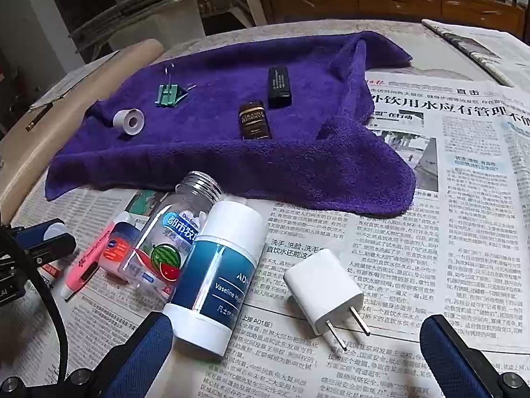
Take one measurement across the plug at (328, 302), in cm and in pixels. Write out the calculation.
Real size ≈ 2.6 cm
Edges: (305, 317), (357, 285)
Size in the image = √((357 − 305)² + (317 − 285)²) = 61 px
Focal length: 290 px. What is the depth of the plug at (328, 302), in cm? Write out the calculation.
Distance from the camera = focal length × real size ÷ size in the image = 290 × 2.6 ÷ 61 = 12.4 cm
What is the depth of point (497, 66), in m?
0.26
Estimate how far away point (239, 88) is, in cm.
29.4
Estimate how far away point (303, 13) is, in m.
1.63
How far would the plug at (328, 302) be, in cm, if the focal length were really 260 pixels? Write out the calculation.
Distance from the camera = focal length × real size ÷ size in the image = 260 × 2.6 ÷ 61 = 11.1 cm
